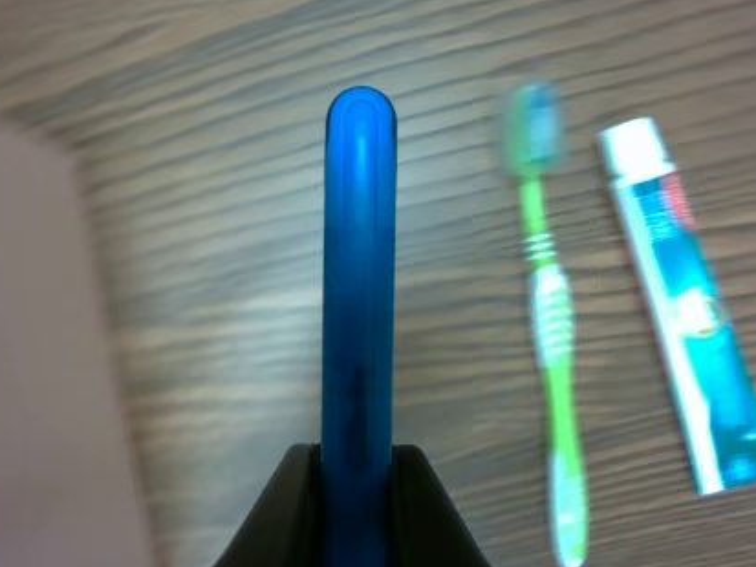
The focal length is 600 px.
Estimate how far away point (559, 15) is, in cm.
23.9
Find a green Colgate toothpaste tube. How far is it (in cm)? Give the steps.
Location: (734, 450)
Endpoints: (640, 120), (744, 484)
Apparent size = sqrt((744 - 640)**2 + (484 - 120)**2) = 379 px
Physical size ~ 14.5 cm
Distance = focal length * physical size / apparent size = 600 * 14.5 / 379 = 23.0 cm
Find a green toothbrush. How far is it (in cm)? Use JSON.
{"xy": [531, 103], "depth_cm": 21.9}
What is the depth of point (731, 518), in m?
0.231
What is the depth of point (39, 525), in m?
0.164
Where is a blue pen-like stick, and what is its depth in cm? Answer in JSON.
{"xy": [361, 119], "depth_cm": 8.5}
